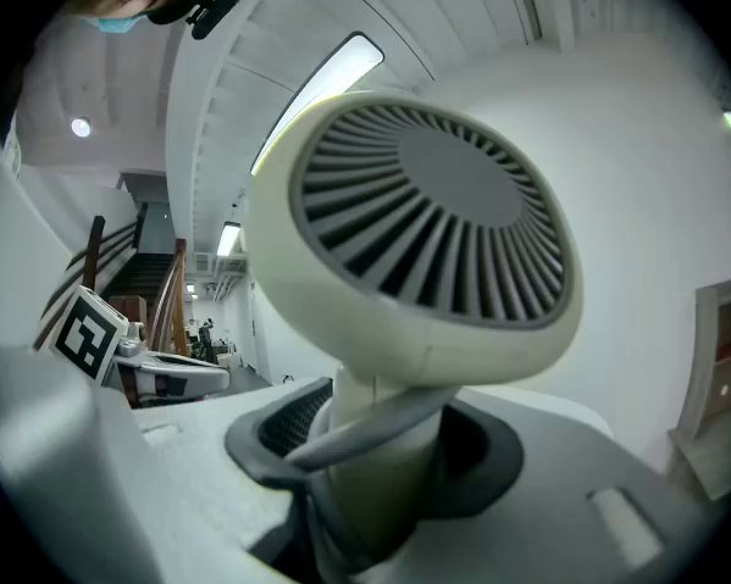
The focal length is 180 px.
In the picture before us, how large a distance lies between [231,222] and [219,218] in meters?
0.590

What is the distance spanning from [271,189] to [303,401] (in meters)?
0.089

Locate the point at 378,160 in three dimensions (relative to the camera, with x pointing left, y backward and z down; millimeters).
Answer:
(-5, -59, -49)

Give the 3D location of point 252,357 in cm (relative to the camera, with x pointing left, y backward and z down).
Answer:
(271.9, -391.9, 157.7)

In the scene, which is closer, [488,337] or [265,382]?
[488,337]

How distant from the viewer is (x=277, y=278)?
0.154 ft

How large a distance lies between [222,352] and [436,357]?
607.7 cm

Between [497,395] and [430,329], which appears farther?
[497,395]

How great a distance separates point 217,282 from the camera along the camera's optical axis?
419.3 cm

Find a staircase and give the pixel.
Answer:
[153, 278]

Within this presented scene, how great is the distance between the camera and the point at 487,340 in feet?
0.136

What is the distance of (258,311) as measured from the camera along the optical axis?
10.964 ft

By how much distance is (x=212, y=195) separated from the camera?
181.9 cm

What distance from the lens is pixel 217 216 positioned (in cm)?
221.6

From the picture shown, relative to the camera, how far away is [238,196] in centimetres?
196.8

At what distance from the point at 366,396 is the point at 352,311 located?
0.037 m

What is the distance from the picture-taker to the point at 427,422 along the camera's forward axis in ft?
0.200
